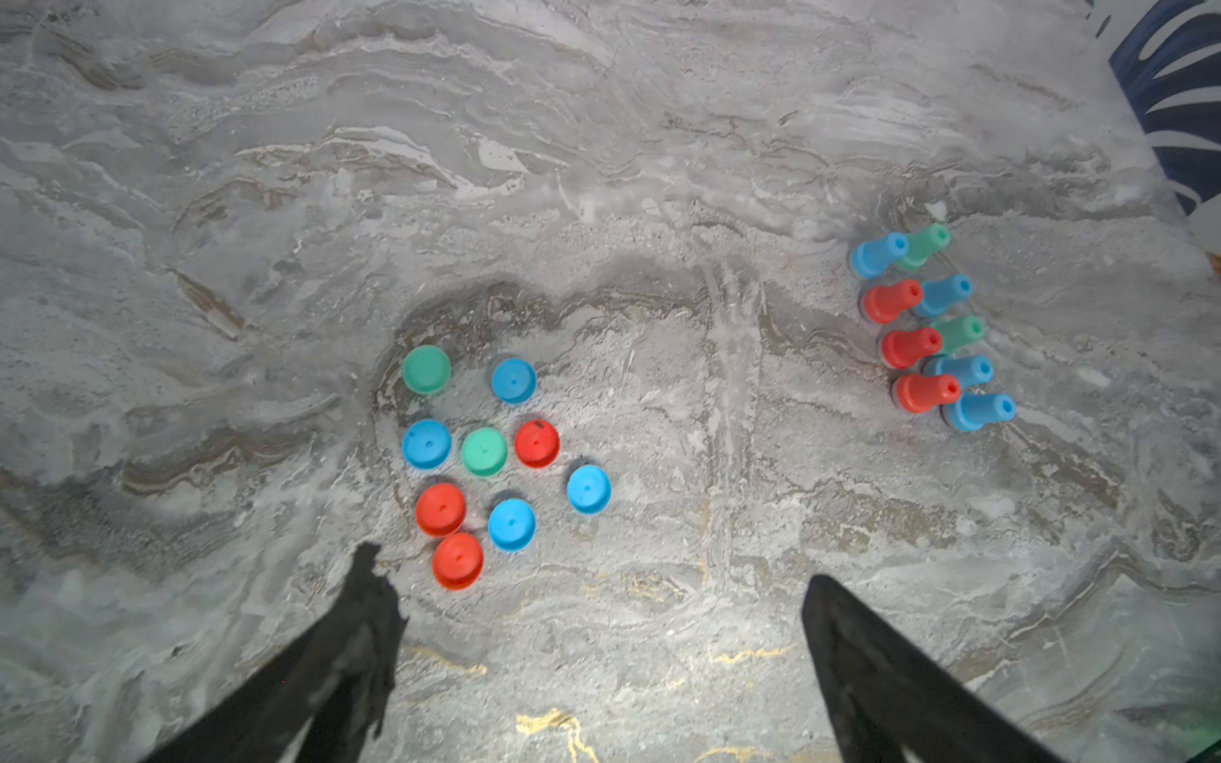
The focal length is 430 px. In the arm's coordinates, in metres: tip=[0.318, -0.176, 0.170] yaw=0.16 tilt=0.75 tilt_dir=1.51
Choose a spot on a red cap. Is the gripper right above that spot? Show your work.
Red cap: at (458, 562)
Spot straight below the gripper: (545, 527)
Offset right in the picture: about -0.046 m
Offset up in the picture: about -0.016 m
Picture right, in the arm's axes = (cos(yaw), sin(yaw)) = (cos(0.16), sin(0.16)) = (0.987, 0.159)
Picture up, in the arm's axes = (-sin(yaw), cos(yaw)) = (-0.159, 0.987)
Move = offset right * picture right + offset up * picture up = -0.046 * (0.987, 0.159) + (-0.016) * (-0.159, 0.987) = (-0.043, -0.023) m
Target = tip + move = (0.318, -0.176) + (-0.043, -0.023) = (0.275, -0.199) m
Distance to move = sqrt((-0.043)^2 + (-0.023)^2) = 0.049 m
Lined up (within 0.02 m)? 0.049 >= 0.02, so no
